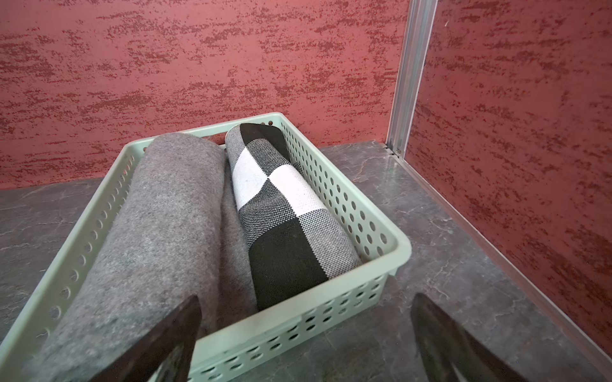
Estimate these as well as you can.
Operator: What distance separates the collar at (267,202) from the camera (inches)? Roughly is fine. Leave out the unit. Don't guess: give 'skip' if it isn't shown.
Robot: skip
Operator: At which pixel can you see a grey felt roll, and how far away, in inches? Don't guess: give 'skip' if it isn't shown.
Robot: (165,214), 8in
